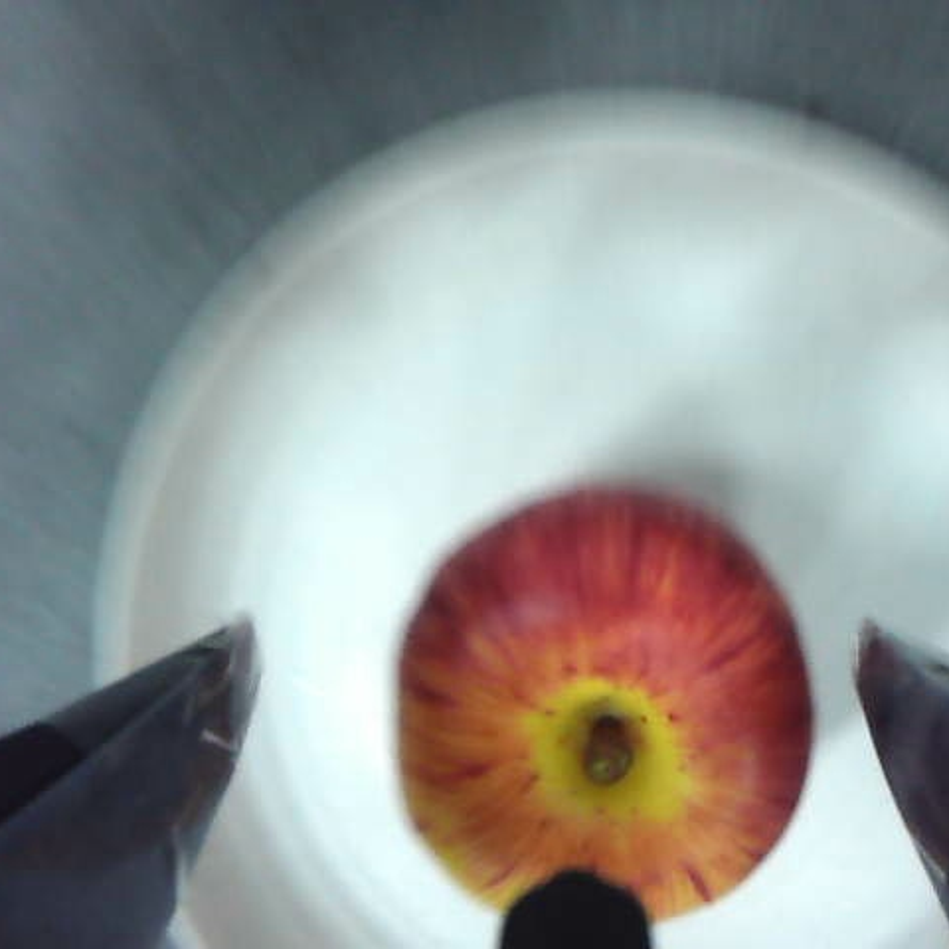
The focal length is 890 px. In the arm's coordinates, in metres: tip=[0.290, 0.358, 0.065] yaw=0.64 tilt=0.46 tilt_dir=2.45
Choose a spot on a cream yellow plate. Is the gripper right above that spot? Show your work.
Cream yellow plate: at (307, 394)
Going straight down, the gripper lands at: (560, 643)
Gap right in the picture ≈ -0.062 m
Gap up in the picture ≈ 0.047 m
Picture right, in the arm's axes = (cos(yaw), sin(yaw)) = (cos(0.64), sin(0.64)) = (0.802, 0.597)
Picture up, in the arm's axes = (-sin(yaw), cos(yaw)) = (-0.597, 0.802)
Move = gap right × picture right + gap up × picture up = -0.062 × (0.802, 0.597) + 0.047 × (-0.597, 0.802) = (-0.078, 0.001) m
New position = tip + move = (0.290, 0.358) + (-0.078, 0.001) = (0.212, 0.359) m
Length of the move = √((-0.078)² + 0.001²) = 0.078 m
Lined up (within 0.02 m)? 0.078 ≥ 0.02, so no
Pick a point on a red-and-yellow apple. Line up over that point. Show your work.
Red-and-yellow apple: at (603, 690)
Going straight down, the gripper lands at: (560, 643)
Gap right in the picture ≈ 0.008 m
Gap up in the picture ≈ -0.005 m
Picture right, in the arm's axes = (cos(yaw), sin(yaw)) = (cos(0.64), sin(0.64)) = (0.802, 0.597)
Picture up, in the arm's axes = (-sin(yaw), cos(yaw)) = (-0.597, 0.802)
Move = gap right × picture right + gap up × picture up = 0.008 × (0.802, 0.597) + (-0.005) × (-0.597, 0.802) = (0.009, 0.001) m
New position = tip + move = (0.290, 0.358) + (0.009, 0.001) = (0.299, 0.359) m
Length of the move = √(0.009² + 0.001²) = 0.009 m
Lined up before moving (within 0.02 m)? 0.009 < 0.02, so yes
